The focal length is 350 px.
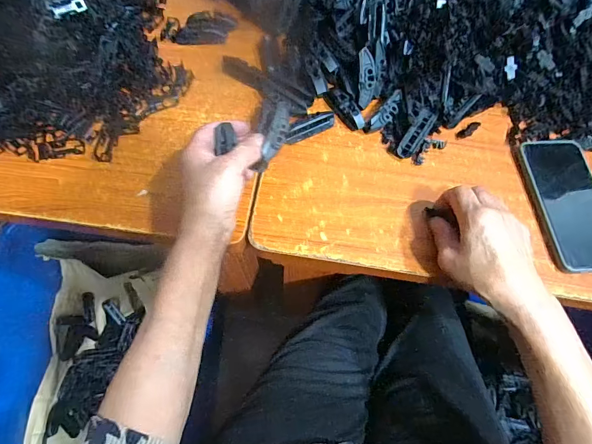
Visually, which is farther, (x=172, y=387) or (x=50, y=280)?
(x=50, y=280)

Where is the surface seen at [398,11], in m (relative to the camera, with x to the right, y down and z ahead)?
(0.132, -0.269, 0.449)

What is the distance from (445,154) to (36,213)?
487mm

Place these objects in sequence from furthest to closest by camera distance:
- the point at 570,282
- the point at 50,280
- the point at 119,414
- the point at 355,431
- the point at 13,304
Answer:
the point at 50,280 → the point at 13,304 → the point at 355,431 → the point at 570,282 → the point at 119,414

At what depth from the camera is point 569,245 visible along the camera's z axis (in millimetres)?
379

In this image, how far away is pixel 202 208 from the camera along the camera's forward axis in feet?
1.002

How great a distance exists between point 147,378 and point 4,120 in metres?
0.374

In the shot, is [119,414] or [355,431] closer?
[119,414]

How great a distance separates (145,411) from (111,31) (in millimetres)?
469

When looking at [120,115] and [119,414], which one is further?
[120,115]

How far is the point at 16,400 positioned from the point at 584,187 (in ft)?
3.485

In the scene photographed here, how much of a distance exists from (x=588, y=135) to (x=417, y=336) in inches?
13.62

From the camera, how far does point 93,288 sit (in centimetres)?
90.2

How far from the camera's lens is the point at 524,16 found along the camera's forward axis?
1.383 ft

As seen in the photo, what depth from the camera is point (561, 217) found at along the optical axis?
0.391 meters

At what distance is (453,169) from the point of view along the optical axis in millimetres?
431

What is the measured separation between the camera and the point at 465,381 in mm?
471

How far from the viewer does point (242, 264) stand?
2.350ft

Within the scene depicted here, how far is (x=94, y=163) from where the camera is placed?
1.381 ft

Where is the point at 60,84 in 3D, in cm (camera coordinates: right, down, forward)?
(-29.5, -17.3, 43.7)

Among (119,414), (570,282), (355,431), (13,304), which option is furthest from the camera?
(13,304)

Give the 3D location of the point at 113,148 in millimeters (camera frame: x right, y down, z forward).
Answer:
(-224, -90, 429)

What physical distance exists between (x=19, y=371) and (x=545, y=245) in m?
0.977
